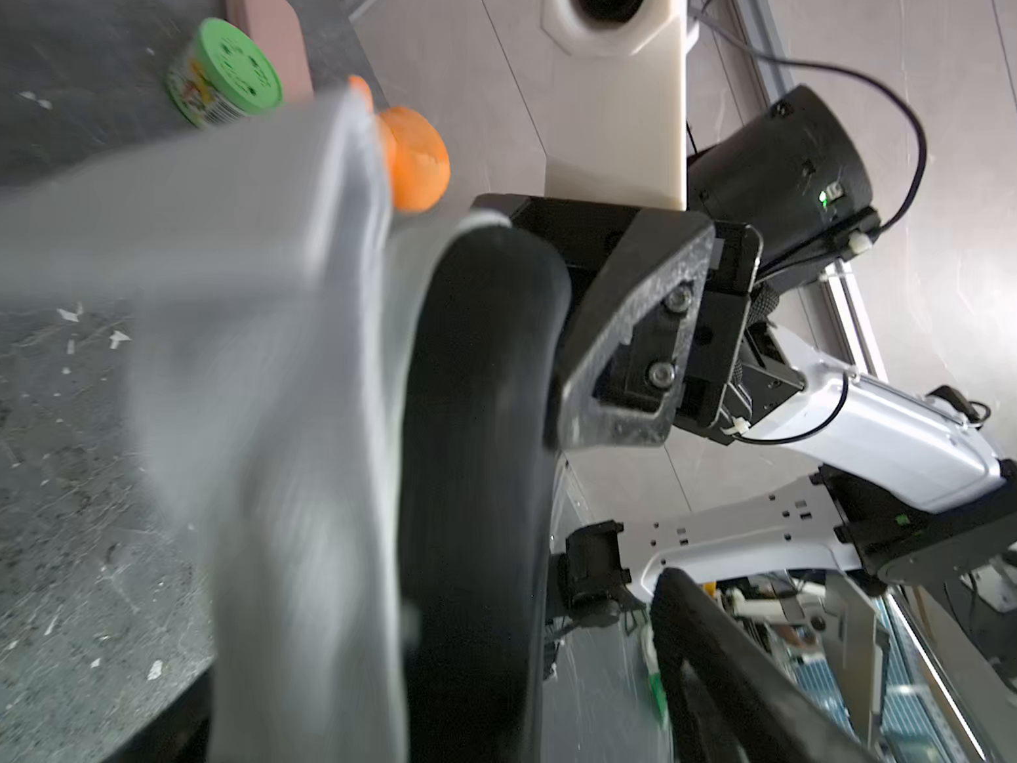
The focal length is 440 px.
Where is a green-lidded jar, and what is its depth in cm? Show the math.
Location: (222, 78)
Edge pixels: (181, 111), (258, 48)
Size in the image = √((258 − 181)² + (111 − 48)²) = 99 px
Physical size ≈ 8.0 cm
Distance from the camera = focal length × physical size / size in the image = 440 × 8.0 / 99 = 35.6 cm
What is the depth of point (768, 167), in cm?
18.3
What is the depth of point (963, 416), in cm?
29.0
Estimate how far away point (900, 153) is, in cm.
54.8
